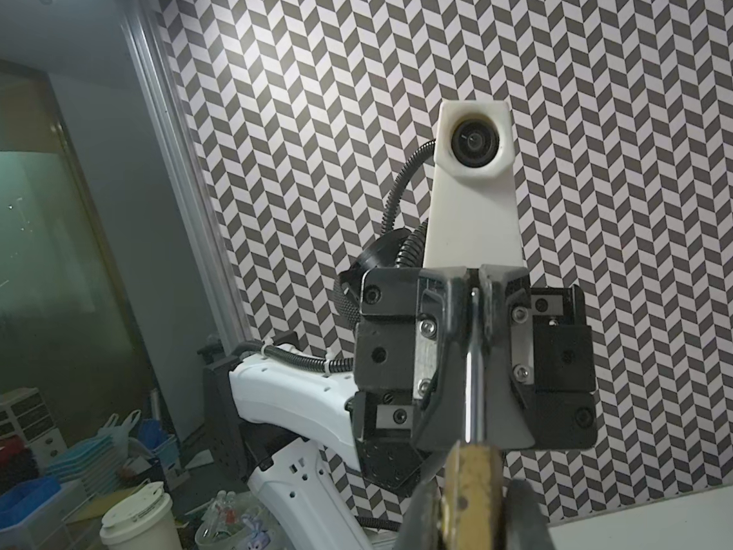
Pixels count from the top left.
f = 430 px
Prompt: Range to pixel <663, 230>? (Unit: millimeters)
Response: 565 millimeters

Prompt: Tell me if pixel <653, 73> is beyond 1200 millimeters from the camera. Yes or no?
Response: no

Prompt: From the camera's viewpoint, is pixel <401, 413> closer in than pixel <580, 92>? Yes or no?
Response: yes

